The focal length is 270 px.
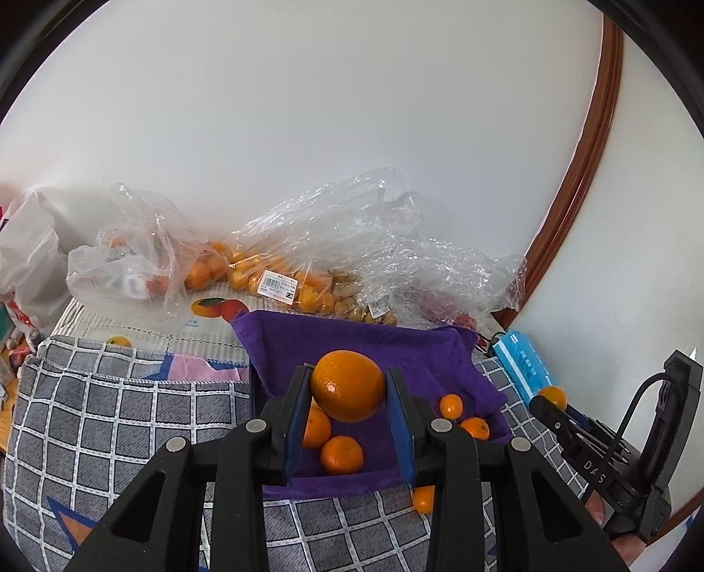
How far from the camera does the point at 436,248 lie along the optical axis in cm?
38.3

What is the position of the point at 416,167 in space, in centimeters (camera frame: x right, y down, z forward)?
(12.1, -24.5, 42.3)

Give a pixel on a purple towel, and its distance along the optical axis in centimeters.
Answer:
(352,339), 36.9 centimeters

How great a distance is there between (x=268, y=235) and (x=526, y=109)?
591mm

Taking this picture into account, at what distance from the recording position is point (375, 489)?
21.2cm

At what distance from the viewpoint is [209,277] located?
35.9 centimetres

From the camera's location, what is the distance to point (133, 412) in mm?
184

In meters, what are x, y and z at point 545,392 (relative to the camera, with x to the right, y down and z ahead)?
(0.173, 0.075, 0.181)

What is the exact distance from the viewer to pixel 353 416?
0.106 m

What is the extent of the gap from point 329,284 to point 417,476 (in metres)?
0.362

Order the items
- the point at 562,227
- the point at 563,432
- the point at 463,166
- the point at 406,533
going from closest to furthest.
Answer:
1. the point at 563,432
2. the point at 406,533
3. the point at 463,166
4. the point at 562,227

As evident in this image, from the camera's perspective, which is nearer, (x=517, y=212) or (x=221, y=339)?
(x=221, y=339)

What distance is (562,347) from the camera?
21.13 inches

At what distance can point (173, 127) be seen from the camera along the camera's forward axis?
277mm

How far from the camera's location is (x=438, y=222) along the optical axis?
0.505 m

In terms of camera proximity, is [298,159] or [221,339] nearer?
[221,339]

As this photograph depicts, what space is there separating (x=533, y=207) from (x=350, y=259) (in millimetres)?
513

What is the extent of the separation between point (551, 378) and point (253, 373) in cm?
51.6
